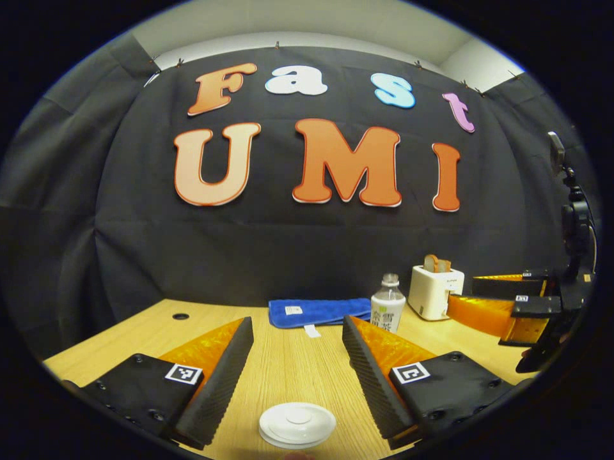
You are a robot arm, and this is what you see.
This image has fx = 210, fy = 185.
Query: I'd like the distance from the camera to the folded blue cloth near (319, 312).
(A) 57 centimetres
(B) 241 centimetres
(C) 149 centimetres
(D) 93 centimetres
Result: A
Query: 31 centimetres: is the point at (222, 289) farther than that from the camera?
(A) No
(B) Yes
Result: B
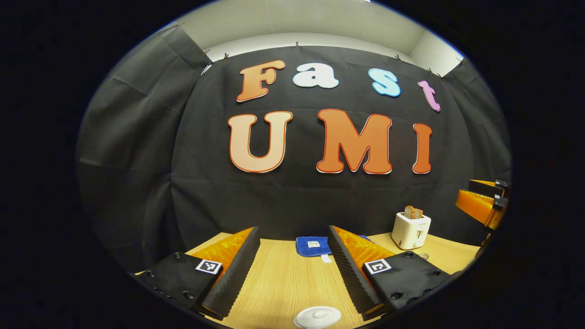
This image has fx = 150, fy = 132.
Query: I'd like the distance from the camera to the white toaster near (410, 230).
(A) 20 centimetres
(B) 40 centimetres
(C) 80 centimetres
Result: B
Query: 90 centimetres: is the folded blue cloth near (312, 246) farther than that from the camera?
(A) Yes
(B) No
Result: B
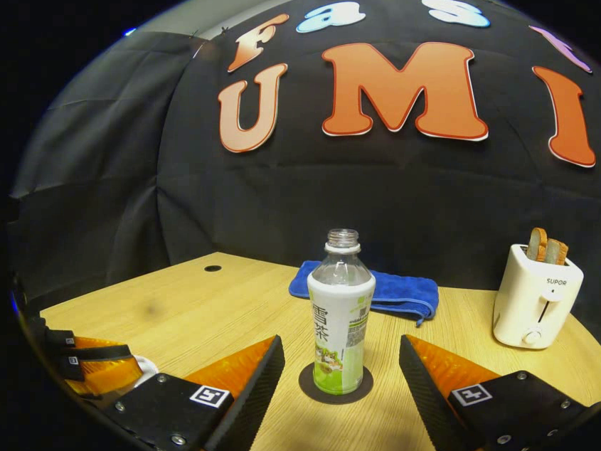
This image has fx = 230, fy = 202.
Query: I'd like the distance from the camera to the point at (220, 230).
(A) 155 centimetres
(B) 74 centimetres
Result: B
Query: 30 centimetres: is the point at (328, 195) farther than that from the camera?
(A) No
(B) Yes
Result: B
